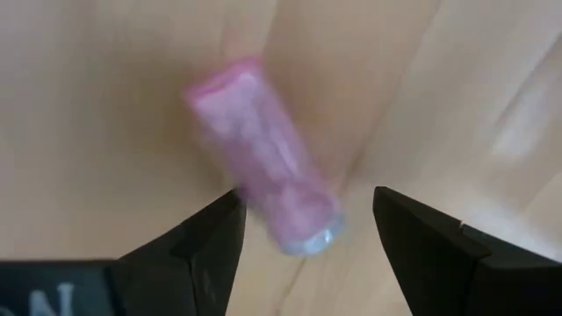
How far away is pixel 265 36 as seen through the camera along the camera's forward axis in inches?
3.39

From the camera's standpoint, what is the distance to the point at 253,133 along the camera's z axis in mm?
91

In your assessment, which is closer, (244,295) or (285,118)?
(285,118)

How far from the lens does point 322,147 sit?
0.11 metres

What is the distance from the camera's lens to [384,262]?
142 millimetres

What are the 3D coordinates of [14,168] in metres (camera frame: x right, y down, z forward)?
(-0.090, 0.004, 0.094)

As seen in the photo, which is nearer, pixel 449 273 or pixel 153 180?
pixel 449 273

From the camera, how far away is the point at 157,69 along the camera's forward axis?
8.6cm

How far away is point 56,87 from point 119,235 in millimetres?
60

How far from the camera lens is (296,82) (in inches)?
3.66

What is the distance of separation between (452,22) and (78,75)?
12.0 centimetres

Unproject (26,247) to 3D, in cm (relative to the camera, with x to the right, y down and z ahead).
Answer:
(-9.9, 3.6, 10.9)

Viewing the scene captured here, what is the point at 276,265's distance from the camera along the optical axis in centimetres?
13.2

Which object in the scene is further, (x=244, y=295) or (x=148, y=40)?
(x=244, y=295)

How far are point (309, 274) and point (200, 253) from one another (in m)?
0.09

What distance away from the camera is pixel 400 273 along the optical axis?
3.23 inches

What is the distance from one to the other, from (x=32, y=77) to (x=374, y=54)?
0.11m

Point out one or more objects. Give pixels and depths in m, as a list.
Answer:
- small translucent pink medicine bottle (264,188): 0.097 m
